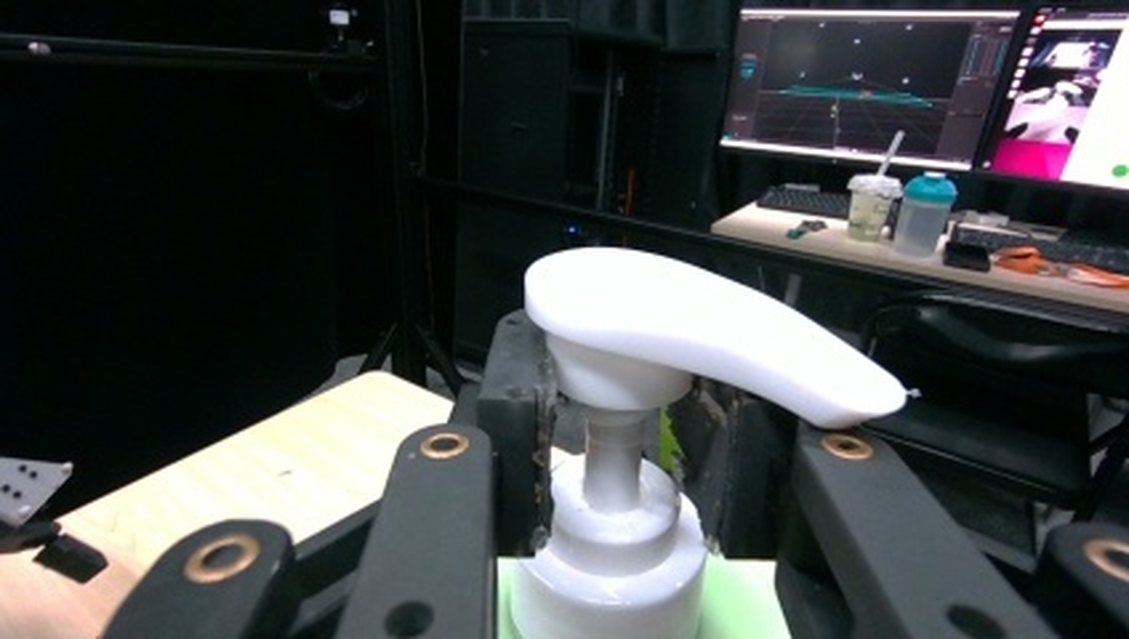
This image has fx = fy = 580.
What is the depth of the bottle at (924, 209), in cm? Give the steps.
Actual span ≈ 15.9 cm
Endpoints: (910, 254), (937, 173)
Apparent span = √((937 − 910)² + (254 − 173)²) = 85 px
Depth = focal length × actual span ÷ apparent span = 580 × 15.9 ÷ 85 = 108.5 cm
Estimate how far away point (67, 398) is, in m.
1.21
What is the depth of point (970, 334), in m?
1.08
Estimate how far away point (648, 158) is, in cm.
218.1
